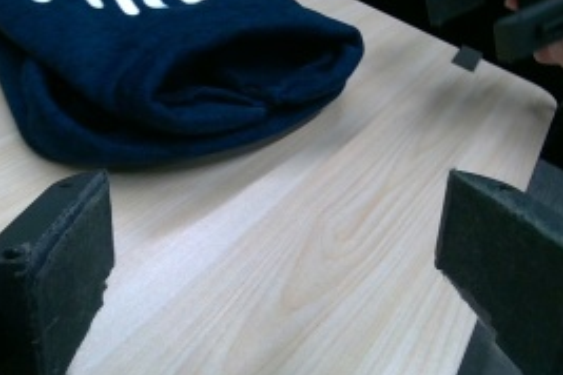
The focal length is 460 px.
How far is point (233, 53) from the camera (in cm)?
26.6
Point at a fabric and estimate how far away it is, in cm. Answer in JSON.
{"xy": [163, 60], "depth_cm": 20.8}
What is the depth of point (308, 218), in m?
0.24
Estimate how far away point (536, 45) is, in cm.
24.8
